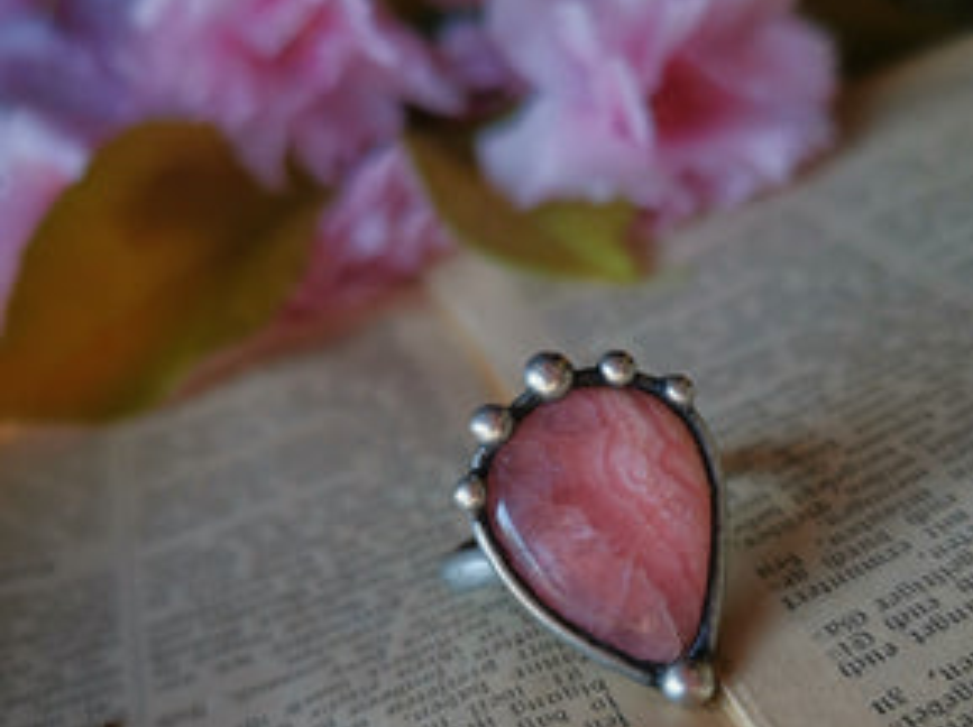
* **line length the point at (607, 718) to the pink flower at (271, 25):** 0.10 meters.
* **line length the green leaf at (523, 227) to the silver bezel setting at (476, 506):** 0.06 meters.
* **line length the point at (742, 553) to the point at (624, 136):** 0.07 meters.
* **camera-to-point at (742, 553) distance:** 0.17 meters.
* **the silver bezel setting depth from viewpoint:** 0.17 meters.
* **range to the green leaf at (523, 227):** 0.22 meters.
